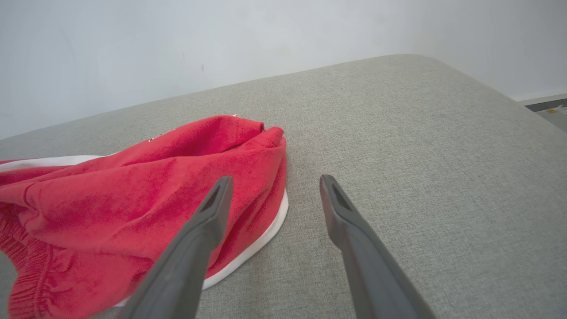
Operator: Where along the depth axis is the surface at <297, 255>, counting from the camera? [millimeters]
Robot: 154 mm
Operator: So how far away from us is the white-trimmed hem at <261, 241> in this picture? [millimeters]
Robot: 161 mm
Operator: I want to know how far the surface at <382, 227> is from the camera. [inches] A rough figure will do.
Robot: 6 in
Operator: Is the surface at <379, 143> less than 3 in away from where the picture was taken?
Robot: no
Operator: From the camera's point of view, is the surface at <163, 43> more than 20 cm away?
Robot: yes
